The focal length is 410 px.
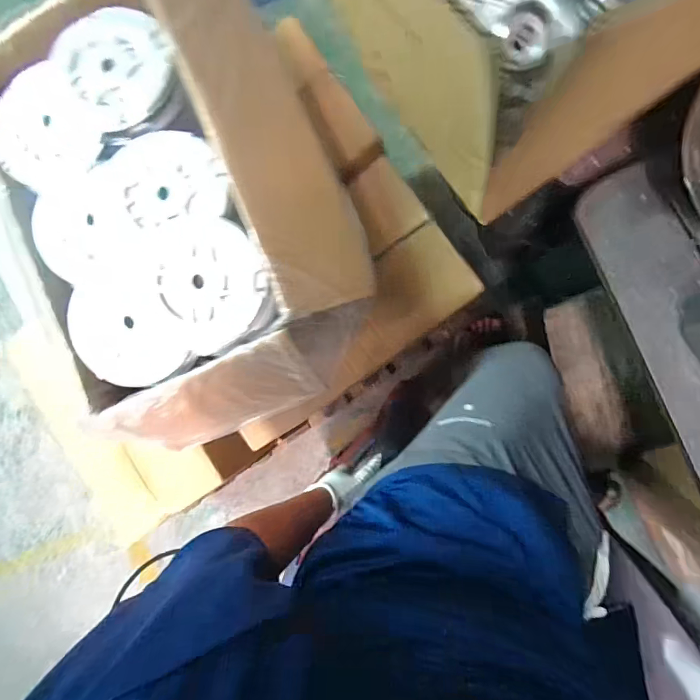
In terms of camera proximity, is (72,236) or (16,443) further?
(16,443)

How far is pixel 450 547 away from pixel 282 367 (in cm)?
25.0

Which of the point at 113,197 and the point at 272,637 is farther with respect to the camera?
the point at 113,197

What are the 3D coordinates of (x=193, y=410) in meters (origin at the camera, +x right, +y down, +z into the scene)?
(-0.180, 0.069, 0.474)

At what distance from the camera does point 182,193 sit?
0.442m

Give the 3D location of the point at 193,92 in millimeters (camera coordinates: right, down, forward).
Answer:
(-164, -268, 426)

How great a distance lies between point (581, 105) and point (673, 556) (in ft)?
2.838

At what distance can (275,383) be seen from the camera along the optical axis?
472mm

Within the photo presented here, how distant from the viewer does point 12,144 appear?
456 mm

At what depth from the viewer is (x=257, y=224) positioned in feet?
1.400

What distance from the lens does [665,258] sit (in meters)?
0.456

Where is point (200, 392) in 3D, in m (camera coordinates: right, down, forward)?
(-0.166, 0.047, 0.457)

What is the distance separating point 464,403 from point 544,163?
0.308 m

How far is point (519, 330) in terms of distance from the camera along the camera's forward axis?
101.2cm

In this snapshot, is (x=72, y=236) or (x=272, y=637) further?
(x=72, y=236)

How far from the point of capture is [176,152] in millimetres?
448

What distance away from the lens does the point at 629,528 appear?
1122 millimetres

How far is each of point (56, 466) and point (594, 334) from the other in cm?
166.5

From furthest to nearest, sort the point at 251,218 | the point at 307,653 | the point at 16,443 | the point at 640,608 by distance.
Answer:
the point at 16,443 > the point at 640,608 > the point at 251,218 > the point at 307,653

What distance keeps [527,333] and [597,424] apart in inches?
10.33

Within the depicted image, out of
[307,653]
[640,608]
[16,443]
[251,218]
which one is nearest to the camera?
[307,653]

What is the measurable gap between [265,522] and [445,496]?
0.218m

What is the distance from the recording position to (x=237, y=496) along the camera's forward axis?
4.179 ft
